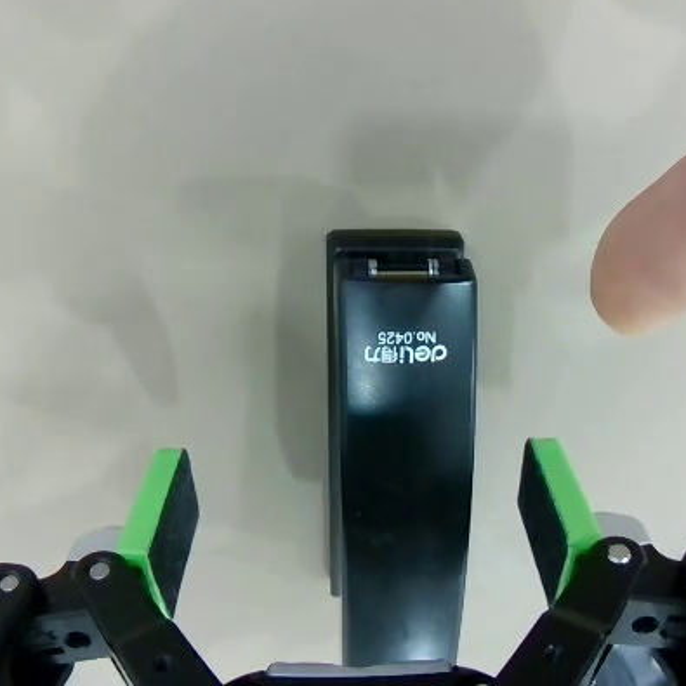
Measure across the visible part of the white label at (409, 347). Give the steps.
Real span ~ 1.5 cm
Endpoints: (367, 347), (445, 347)
Span in the image = 445 - 367 = 78 px
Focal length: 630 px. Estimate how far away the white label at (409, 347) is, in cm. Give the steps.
Distance = focal length * real span / span in the image = 630 * 1.5 / 78 = 12.1 cm
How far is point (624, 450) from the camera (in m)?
0.18
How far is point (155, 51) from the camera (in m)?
0.14
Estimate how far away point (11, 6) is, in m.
0.13
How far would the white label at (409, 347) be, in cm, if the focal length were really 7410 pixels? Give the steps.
Distance = focal length * real span / span in the image = 7410 * 1.5 / 78 = 142.5 cm
